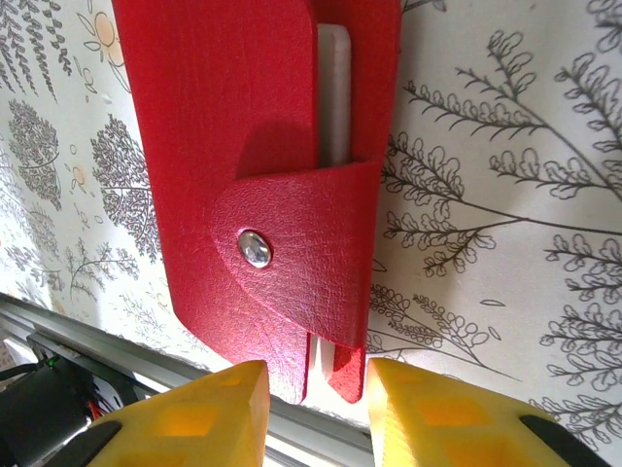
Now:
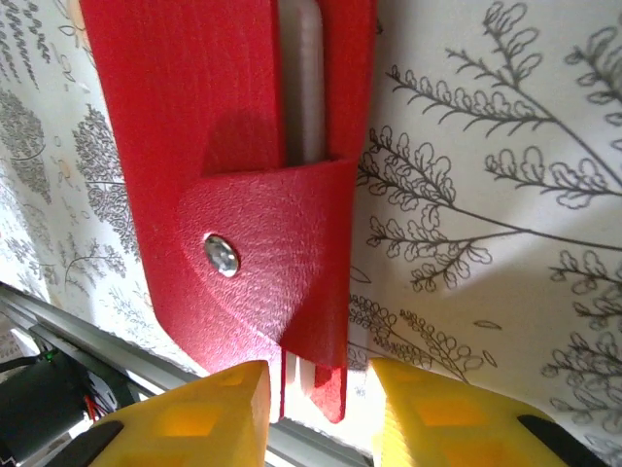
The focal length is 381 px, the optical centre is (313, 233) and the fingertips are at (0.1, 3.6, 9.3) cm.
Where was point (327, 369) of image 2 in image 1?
[347, 351]
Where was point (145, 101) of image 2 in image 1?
[182, 112]
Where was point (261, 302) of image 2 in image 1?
[291, 290]
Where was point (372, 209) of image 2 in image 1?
[389, 205]
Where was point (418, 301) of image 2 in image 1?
[430, 285]
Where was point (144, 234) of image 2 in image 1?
[169, 234]
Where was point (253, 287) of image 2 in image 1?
[284, 277]
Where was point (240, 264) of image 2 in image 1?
[272, 255]
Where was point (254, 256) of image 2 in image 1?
[286, 248]
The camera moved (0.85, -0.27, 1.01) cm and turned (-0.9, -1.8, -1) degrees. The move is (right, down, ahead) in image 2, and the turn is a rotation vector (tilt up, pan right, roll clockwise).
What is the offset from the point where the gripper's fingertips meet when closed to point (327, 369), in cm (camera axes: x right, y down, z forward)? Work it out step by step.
Same point in image 1: (347, 351)
Lens distortion: small
With the camera's turn undone = (347, 351) rotated by (0.9, 1.8, 1) degrees = (357, 346)
Parallax in x = 357 − 327 = 30 px
Pixels from centre = 357 − 313 = 44 px
Depth = (focal length × move right − pixels from centre × move ahead) / parallax = (381 × 0.85 − 44 × 1.01) / 30 = (323.85 − 44.44) / 30 = 279.41 / 30 = 9.3 cm
Right of the camera = (x − centre x) × depth / focal length = (327 − 313) × 9.3 / 381 = 0.3 cm
Down from the camera = (y − centre y) × depth / focal length = (369 − 233) × 9.3 / 381 = 3.3 cm
Offset = (right, down, depth) − fingertips = (0.3, 3.3, 9.3) − (0.1, 3.6, 9.3) = (0.2, -0.3, 0.0) cm
Between the fingers? yes
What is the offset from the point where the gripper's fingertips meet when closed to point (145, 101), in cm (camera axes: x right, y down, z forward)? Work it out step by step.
Same point in image 1: (182, 112)
Lens distortion: small
With the camera's turn undone = (182, 112) rotated by (0.9, 1.8, 1) degrees = (197, 104)
Parallax in x = 197 − 145 = 52 px
Pixels from centre = 197 − 313 = -116 px
Depth = (focal length × move right − pixels from centre × move ahead) / parallax = (381 × 0.85 − (-116) × 1.01) / 52 = (323.85 − (-117.16)) / 52 = 441.01 / 52 = 8.5 cm
Right of the camera = (x − centre x) × depth / focal length = (145 − 313) × 8.5 / 381 = -3.7 cm
Down from the camera = (y − centre y) × depth / focal length = (101 − 233) × 8.5 / 381 = -2.9 cm
Offset = (right, down, depth) − fingertips = (-3.7, -2.9, 8.5) − (0.1, 3.6, 9.3) = (-3.8, -6.5, -0.8) cm
Between the fingers? no
